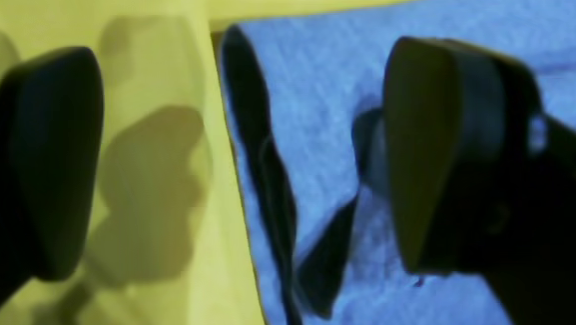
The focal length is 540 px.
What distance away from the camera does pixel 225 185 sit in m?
0.195

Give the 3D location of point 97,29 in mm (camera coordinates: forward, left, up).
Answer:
(175, 64, 44)

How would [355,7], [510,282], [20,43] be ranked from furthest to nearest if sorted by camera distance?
[355,7]
[20,43]
[510,282]

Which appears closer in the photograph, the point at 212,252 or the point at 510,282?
the point at 510,282

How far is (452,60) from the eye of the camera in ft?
0.261

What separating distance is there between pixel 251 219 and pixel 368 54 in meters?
0.080

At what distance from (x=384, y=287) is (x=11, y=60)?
16.1 cm

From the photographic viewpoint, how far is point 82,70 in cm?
9.6

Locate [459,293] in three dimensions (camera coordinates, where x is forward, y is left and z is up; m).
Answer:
(0.252, -0.076, -0.058)

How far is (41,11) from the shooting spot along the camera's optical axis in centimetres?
16.6

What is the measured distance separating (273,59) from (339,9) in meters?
0.052

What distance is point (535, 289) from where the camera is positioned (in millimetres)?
80

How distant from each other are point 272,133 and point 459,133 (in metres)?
0.114

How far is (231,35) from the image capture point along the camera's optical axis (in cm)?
19.4

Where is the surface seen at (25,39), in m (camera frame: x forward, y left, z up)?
(0.164, 0.083, 0.039)

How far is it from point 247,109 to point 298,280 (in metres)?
0.065

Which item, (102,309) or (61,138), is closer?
(61,138)

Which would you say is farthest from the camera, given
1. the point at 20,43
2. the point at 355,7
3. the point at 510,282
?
the point at 355,7

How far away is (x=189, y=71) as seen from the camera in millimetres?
190

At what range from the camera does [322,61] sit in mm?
201

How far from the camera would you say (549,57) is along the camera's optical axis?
285 millimetres

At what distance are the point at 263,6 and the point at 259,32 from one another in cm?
2.3

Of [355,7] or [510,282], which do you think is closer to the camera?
[510,282]
